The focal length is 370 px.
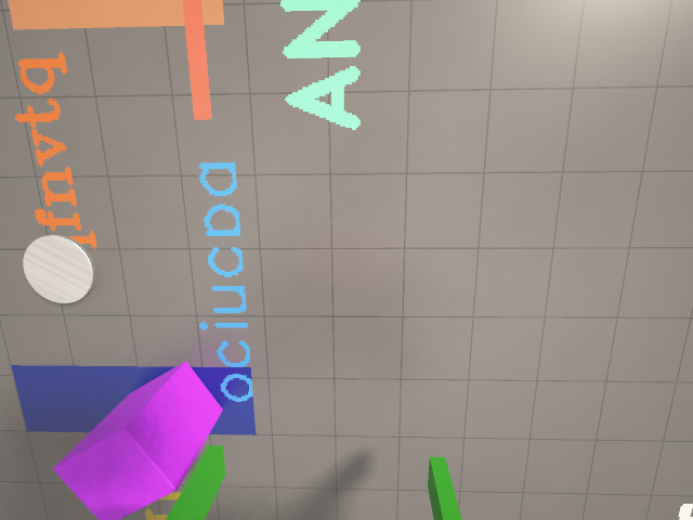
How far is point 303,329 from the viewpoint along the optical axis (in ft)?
0.392

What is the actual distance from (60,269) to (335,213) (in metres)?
0.087

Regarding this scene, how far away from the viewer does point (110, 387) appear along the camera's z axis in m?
0.127

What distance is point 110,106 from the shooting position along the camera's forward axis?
0.105 m

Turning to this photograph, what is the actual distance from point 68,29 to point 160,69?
0.026 metres

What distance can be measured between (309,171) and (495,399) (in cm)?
9.4

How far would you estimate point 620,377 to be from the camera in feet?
0.392

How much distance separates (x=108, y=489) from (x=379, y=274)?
91mm

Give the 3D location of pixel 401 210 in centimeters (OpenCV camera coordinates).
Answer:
(1.6, -1.4, 10.9)

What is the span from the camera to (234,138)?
10.6cm

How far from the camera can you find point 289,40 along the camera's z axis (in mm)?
100

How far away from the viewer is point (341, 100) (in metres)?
0.103

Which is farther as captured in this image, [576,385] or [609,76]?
[576,385]

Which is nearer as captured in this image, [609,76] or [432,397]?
[609,76]

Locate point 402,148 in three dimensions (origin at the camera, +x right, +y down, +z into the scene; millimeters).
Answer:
(16, -31, 105)

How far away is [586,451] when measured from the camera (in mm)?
126
